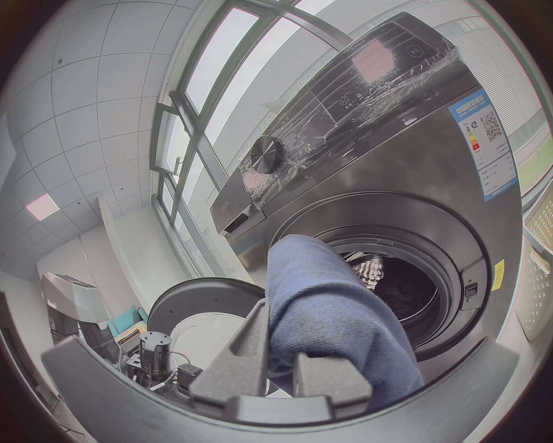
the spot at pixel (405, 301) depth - 11.6 inches
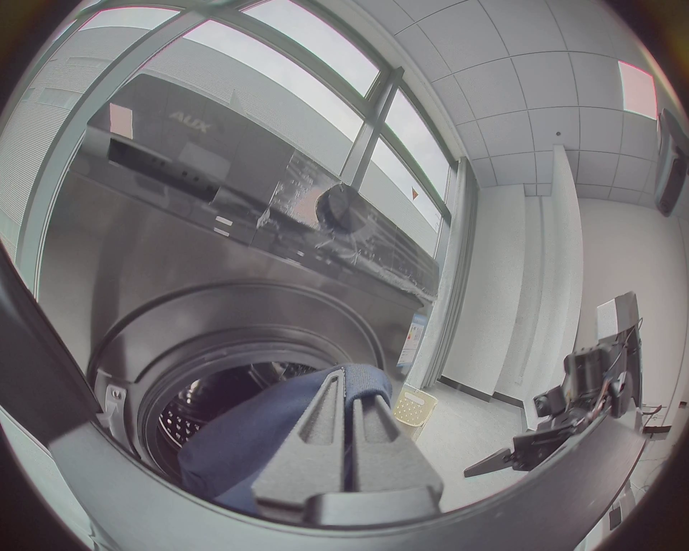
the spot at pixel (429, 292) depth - 13.9 inches
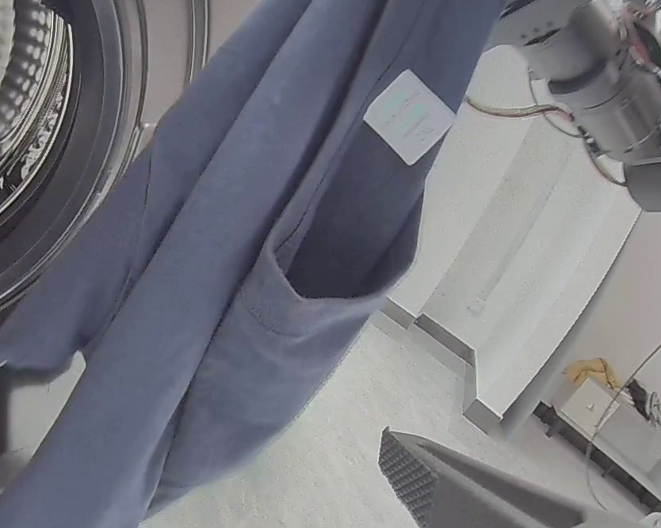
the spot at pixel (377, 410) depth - 51.6 inches
